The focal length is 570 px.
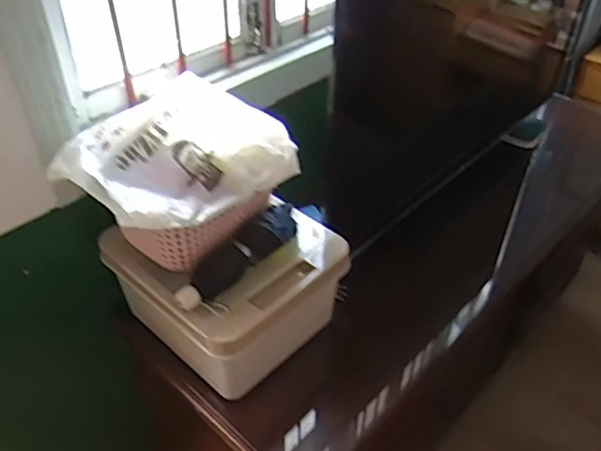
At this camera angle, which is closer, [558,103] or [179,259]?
[179,259]

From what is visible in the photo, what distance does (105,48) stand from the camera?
86.6 centimetres

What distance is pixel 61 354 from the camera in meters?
0.965

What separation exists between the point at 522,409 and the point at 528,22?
1.406 meters

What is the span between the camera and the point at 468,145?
5.203 feet

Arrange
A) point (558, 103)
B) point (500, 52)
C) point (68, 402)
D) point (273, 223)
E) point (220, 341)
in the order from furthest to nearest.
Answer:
1. point (500, 52)
2. point (558, 103)
3. point (68, 402)
4. point (273, 223)
5. point (220, 341)

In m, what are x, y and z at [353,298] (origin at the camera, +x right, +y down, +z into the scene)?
(0.193, 0.264, 2.070)

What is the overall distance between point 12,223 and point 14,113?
0.170m

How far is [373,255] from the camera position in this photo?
1.989 meters

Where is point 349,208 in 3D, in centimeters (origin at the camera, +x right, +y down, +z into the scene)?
(16.4, -5.9, 192.3)

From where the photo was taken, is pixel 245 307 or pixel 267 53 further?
pixel 267 53

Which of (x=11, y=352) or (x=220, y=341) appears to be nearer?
(x=220, y=341)

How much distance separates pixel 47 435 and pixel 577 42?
2.050 meters

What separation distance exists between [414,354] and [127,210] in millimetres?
1668

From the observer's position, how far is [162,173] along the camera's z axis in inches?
30.84

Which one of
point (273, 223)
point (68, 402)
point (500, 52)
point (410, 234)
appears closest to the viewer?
point (273, 223)

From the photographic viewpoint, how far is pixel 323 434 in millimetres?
2152

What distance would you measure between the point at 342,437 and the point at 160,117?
1.686m

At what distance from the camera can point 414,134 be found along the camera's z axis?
162.2 cm

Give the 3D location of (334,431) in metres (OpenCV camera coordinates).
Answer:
(0.129, 0.775, 2.141)

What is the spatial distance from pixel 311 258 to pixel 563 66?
1.324 metres

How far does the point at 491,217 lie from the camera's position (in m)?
1.823

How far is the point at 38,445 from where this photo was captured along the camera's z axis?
3.421ft
